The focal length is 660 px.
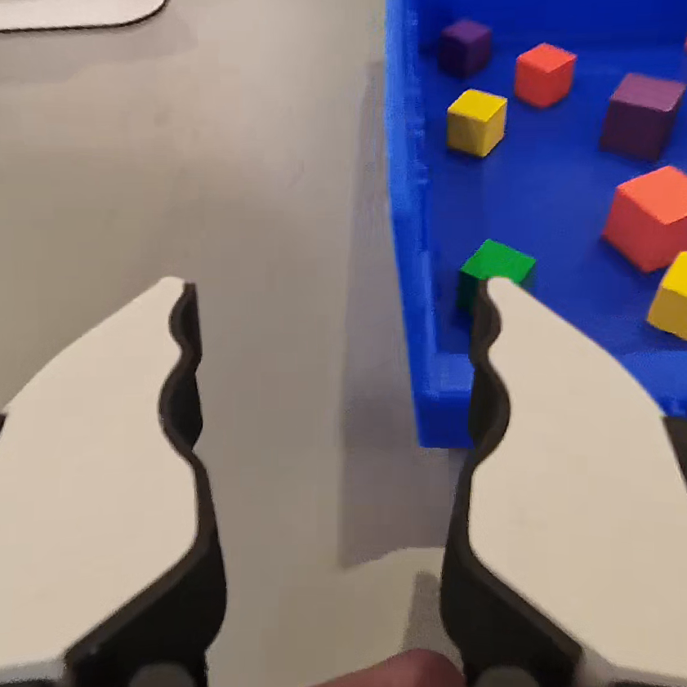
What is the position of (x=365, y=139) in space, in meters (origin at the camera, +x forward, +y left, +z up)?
(0.326, -0.011, 0.102)

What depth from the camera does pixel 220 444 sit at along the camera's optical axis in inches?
8.68

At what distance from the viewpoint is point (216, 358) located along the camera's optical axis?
0.244 meters

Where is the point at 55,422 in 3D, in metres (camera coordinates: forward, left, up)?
(0.089, 0.039, -0.011)

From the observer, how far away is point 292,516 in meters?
0.203

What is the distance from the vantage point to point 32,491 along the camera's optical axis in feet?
0.259

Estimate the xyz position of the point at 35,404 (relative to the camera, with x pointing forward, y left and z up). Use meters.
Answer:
(0.092, 0.043, -0.009)

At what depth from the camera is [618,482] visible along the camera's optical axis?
3.19 inches

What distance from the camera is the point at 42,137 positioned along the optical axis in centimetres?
34.7

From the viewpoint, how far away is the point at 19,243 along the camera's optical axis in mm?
293

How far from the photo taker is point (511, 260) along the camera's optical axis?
0.235 meters

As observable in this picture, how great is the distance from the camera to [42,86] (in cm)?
38.0
